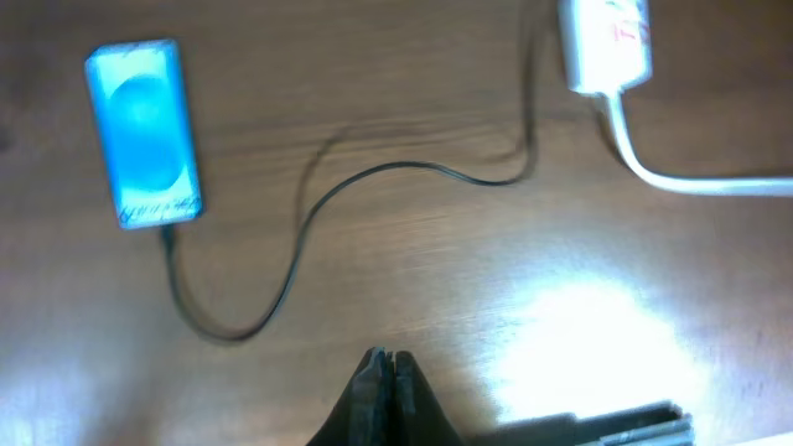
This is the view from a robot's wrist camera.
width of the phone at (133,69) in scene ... 8 cm
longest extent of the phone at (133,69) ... 17 cm
